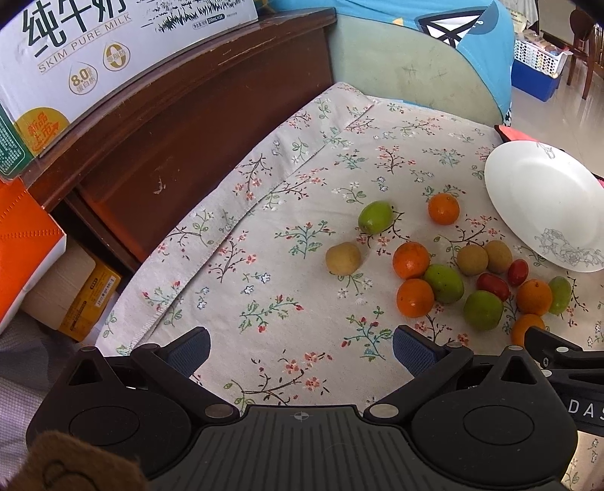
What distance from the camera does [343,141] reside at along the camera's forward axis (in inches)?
14.41

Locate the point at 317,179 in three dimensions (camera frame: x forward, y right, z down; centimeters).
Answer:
(31.9, 1.7, -9.6)

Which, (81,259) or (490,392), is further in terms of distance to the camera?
(81,259)

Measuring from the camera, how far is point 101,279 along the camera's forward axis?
1.130 ft

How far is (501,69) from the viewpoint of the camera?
0.267m

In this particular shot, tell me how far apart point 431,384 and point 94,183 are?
261 millimetres

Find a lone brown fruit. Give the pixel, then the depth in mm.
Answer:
[343,259], 227 mm

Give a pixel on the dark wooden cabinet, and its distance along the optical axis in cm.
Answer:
(211, 125), 26.6 cm

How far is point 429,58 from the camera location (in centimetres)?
32.5

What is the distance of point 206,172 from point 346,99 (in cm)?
26.3

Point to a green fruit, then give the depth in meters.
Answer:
(375,216), 0.246 meters

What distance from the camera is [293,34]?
0.282 metres

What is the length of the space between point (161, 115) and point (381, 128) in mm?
301

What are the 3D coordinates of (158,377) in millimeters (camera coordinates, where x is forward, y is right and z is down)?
(73, -44, 35)

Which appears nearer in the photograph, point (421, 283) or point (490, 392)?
point (490, 392)

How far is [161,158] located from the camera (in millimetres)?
232

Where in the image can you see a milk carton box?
(94,56)

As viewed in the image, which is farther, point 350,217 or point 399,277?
point 350,217

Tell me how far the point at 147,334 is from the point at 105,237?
0.100 m

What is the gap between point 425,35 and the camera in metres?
0.295

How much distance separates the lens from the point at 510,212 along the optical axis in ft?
0.774

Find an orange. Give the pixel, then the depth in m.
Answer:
(444,209), 0.236 m
